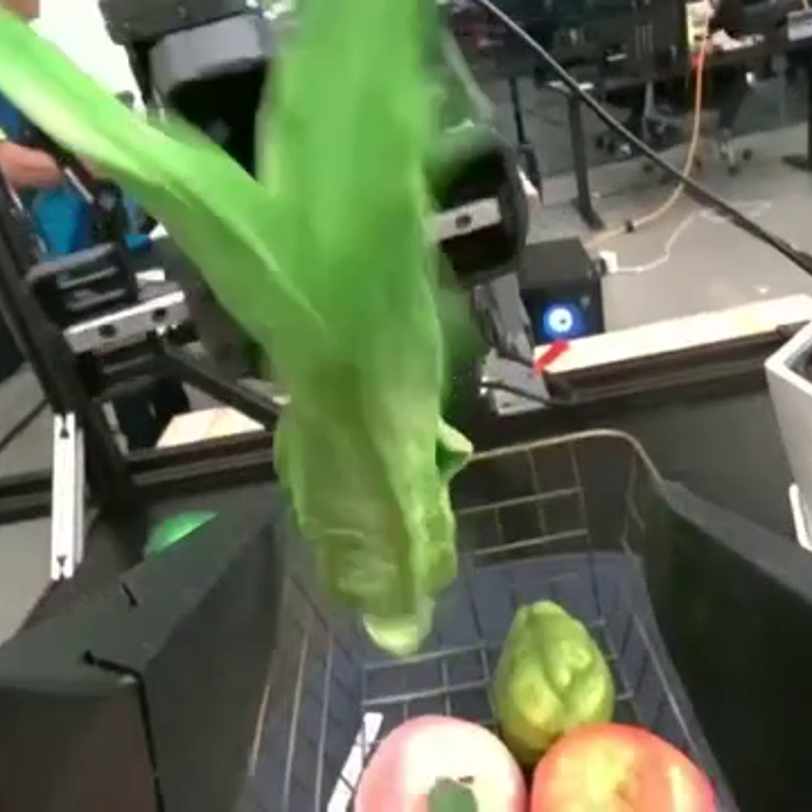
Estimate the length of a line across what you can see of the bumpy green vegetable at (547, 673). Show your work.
True size ≈ 6.2 cm
Edges: (492, 706), (599, 643)
Size in the image = √((599 - 492)² + (706 - 643)²) = 124 px
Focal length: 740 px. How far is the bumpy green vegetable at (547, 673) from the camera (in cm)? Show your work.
Depth = focal length · true size / size in the image = 740 · 6.2 / 124 = 37.0 cm
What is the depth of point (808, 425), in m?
0.39
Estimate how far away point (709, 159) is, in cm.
414.0
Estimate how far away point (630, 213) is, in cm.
391.4
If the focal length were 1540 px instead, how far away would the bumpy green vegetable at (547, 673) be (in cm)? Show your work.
Depth = focal length · true size / size in the image = 1540 · 6.2 / 124 = 77.0 cm
